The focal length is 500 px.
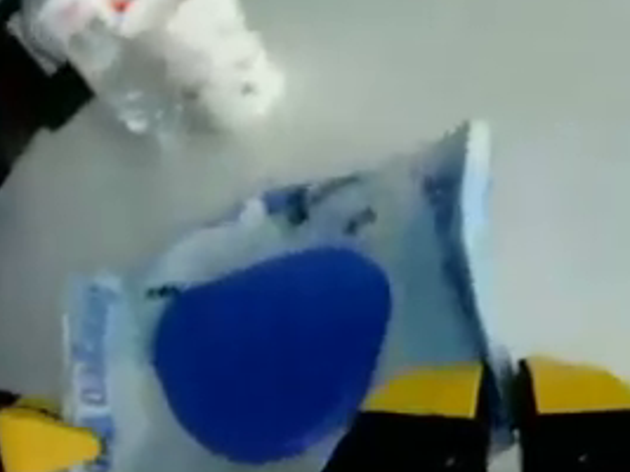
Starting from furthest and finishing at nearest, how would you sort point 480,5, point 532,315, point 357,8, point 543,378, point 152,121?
point 152,121
point 357,8
point 480,5
point 532,315
point 543,378

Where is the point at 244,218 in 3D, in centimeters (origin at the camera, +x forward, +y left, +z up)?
(21.8, 3.1, 0.7)

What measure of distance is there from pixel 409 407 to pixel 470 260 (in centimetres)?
6.7

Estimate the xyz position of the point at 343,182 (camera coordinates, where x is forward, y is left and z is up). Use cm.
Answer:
(19.8, -1.1, 2.1)

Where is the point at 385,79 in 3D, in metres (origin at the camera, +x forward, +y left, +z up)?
(0.227, -0.032, 0.074)

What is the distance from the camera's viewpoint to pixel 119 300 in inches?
9.28

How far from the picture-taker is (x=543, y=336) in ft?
0.447

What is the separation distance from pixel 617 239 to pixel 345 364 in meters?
0.096

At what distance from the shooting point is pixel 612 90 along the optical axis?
0.158 metres

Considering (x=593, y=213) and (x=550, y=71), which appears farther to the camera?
(x=550, y=71)

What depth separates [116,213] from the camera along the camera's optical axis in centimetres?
29.9

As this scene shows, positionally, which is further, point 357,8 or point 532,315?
point 357,8

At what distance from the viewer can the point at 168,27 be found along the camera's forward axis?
0.668 ft

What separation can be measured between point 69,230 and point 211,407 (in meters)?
0.209

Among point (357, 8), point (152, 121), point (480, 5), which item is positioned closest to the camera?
point (480, 5)

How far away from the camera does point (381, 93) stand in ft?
0.733

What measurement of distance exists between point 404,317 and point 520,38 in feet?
0.440

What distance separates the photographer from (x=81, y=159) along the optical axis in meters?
0.373

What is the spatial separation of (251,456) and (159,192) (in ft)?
0.547

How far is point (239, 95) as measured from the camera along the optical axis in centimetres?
24.8

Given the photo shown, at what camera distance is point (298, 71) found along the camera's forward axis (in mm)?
267

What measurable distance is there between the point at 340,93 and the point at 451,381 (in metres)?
0.173

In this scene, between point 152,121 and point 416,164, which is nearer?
point 416,164
